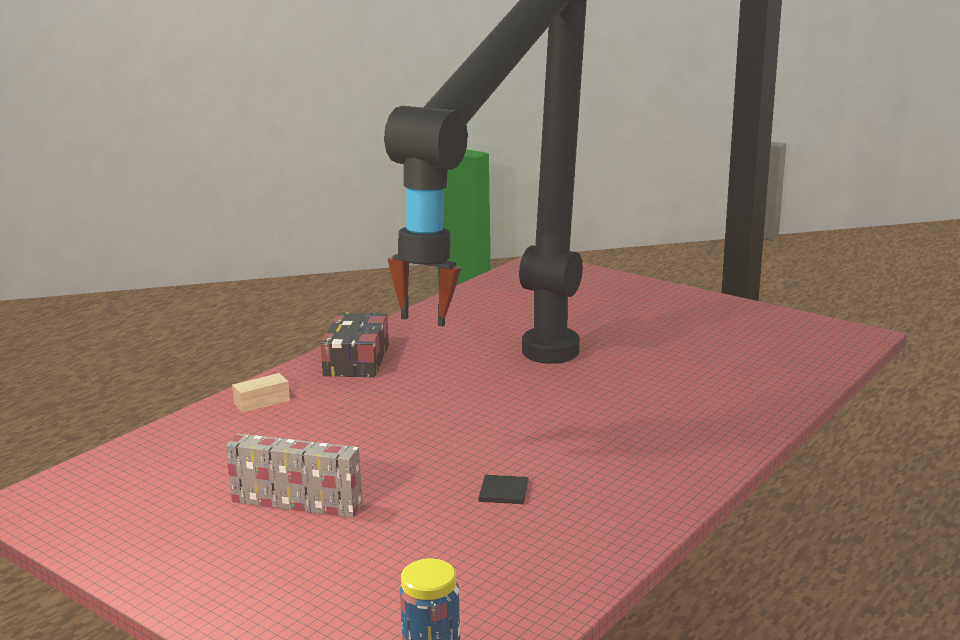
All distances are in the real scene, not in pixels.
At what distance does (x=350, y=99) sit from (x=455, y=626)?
3.234 m

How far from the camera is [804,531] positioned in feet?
8.687

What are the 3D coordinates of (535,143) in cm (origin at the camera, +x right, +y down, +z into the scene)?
(21.8, -69.3, 441.3)

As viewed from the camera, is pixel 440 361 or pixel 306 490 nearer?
pixel 306 490

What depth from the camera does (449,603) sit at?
1198 millimetres

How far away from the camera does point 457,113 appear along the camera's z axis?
62.24 inches

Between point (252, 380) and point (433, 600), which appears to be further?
point (252, 380)

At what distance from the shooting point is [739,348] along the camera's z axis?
6.952 ft

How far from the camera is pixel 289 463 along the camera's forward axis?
158.1 cm

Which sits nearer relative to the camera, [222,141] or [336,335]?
[336,335]

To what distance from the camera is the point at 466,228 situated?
13.434 ft

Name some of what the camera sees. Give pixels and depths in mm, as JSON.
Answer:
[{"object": "block", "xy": [261, 392], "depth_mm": 1912}, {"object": "box", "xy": [355, 345], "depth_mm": 2008}]

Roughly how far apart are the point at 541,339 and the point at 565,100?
1.438 feet

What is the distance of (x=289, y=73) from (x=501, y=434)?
2.656 metres

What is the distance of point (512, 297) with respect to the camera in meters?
2.395

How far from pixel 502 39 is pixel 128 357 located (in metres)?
2.359

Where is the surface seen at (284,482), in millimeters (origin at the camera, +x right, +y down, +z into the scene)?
(-277, 231, 1596)

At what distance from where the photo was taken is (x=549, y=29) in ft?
6.352
